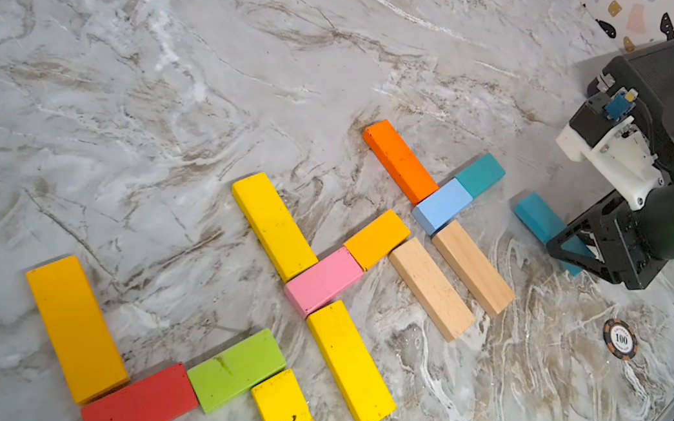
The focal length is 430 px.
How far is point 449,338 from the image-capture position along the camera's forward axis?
1.191ft

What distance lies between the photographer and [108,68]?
42.4 centimetres

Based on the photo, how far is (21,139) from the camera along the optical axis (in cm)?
37.6

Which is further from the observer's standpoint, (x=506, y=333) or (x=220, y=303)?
(x=506, y=333)

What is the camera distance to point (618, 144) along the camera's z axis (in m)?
0.332

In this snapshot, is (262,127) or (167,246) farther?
(262,127)

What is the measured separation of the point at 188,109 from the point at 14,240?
0.161 meters

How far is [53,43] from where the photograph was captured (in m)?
0.424

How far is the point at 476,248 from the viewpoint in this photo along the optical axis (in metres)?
0.400

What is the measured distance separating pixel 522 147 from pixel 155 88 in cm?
39.1

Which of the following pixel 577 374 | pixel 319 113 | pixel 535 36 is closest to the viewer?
pixel 577 374

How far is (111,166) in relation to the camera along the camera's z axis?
381mm

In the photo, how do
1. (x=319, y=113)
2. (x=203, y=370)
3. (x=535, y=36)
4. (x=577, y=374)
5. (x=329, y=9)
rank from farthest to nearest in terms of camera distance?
(x=535, y=36) > (x=329, y=9) > (x=319, y=113) > (x=577, y=374) > (x=203, y=370)

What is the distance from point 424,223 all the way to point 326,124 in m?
0.138

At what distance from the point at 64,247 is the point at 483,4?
578 millimetres

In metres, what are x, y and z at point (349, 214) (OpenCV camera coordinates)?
(0.015, 0.005, 0.407)

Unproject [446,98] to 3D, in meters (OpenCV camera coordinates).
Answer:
(0.132, -0.123, 0.509)

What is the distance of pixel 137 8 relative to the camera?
464 mm

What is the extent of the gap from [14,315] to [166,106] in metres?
0.191

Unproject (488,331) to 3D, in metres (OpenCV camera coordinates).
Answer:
(0.141, 0.105, 0.379)

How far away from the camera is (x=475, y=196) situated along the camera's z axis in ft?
1.413

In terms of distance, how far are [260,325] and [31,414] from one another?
0.142 meters

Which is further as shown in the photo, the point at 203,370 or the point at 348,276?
the point at 348,276
